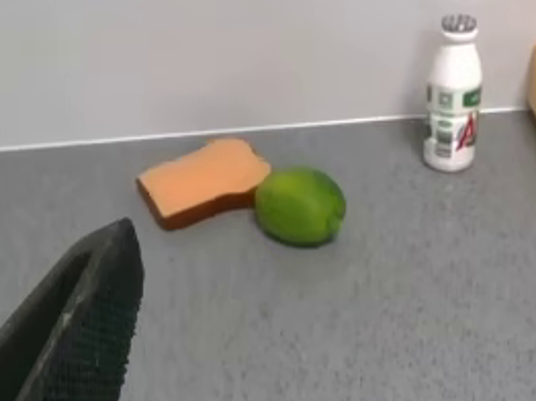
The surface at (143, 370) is 0.0 cm above the table.
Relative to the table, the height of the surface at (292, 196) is 5.1 cm.
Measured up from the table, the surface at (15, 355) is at 32.4 cm.
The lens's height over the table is 39.0 cm.
